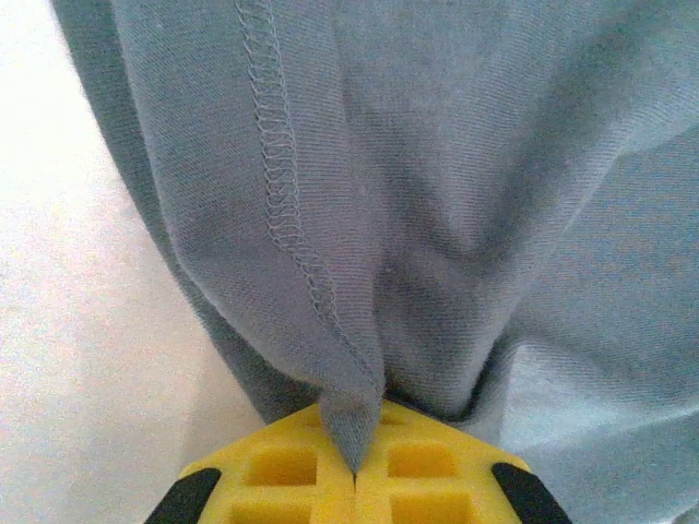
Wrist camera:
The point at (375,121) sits 8 cm from the camera.
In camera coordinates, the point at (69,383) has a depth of 8 cm.
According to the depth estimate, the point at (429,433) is 7 cm from the camera.
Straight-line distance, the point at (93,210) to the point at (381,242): 5 cm.
